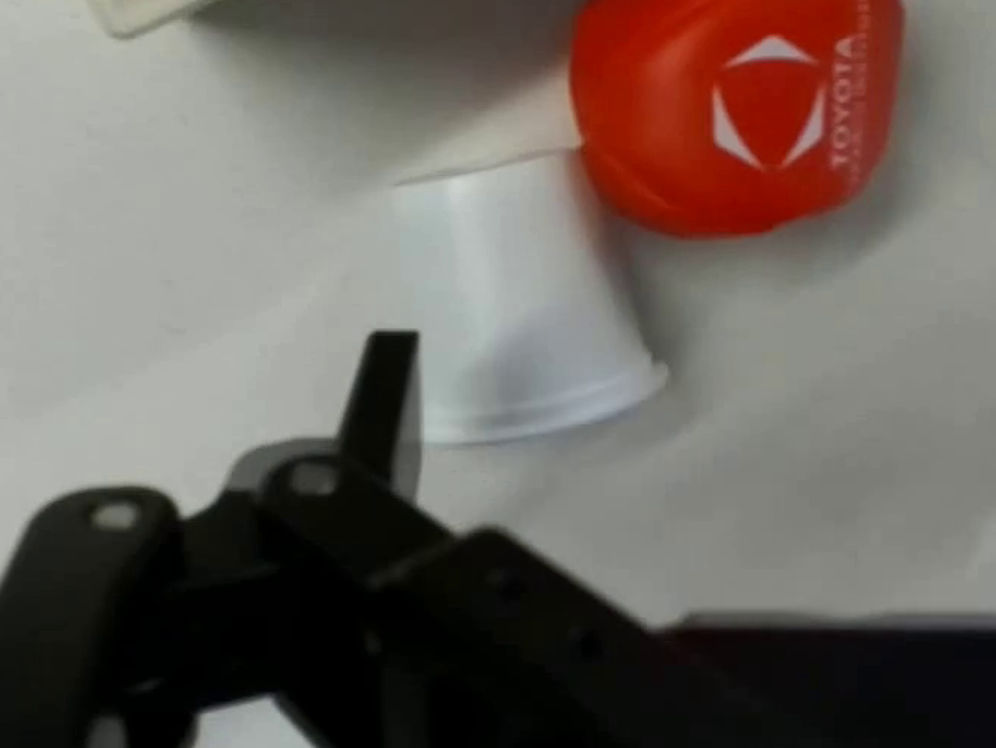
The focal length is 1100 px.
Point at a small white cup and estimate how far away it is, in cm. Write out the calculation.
Position in the image: (518, 304)
Opposite edges: (495, 164), (551, 434)
Apparent size = sqrt((551 - 495)^2 + (434 - 164)^2) = 276 px
True size: about 5.3 cm
Depth = focal length * true size / apparent size = 1100 * 5.3 / 276 = 21.1 cm
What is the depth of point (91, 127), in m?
0.207
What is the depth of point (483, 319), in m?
0.213
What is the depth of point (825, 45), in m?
0.179
